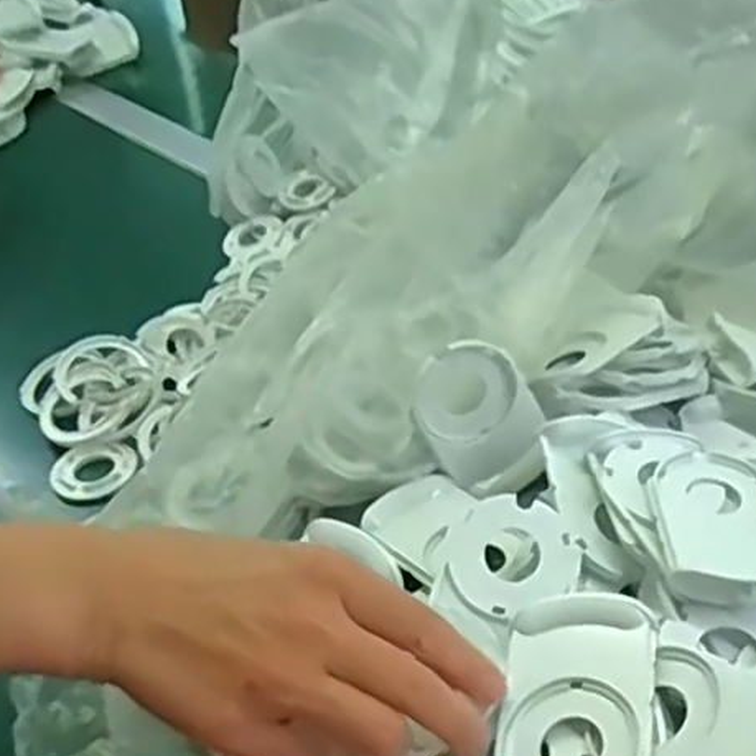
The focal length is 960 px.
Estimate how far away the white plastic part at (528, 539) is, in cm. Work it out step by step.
Endpoints: (455, 591), (561, 521)
True size ≈ 5.3 cm
Apparent size = √((561 − 455)² + (591 − 521)²) = 127 px
Distance from the camera = focal length × true size ÷ apparent size = 960 × 5.3 ÷ 127 = 40.1 cm
